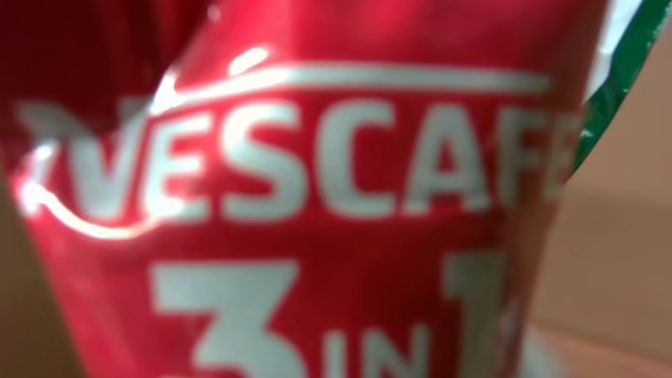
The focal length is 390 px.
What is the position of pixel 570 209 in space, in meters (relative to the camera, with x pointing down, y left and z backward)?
(0.027, -0.296, -0.499)

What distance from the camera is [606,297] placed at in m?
0.546

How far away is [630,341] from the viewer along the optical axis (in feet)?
1.859

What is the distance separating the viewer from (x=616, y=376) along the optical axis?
54.6 centimetres

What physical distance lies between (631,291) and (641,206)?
0.456ft

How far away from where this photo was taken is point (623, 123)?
0.420 metres

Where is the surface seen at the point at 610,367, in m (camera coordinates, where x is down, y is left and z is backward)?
(0.255, -0.390, -0.557)

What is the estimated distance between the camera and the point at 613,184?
1.502 ft

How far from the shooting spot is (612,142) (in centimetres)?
43.5

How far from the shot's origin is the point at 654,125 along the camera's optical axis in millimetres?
407

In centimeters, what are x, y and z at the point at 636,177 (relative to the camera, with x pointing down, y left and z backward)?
(-1.2, -33.5, -44.3)

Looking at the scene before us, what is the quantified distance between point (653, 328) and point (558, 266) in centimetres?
14.6

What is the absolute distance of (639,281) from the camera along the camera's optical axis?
511 millimetres

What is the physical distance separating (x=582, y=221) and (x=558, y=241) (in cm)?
4.4

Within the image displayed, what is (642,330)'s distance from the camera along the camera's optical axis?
549 mm
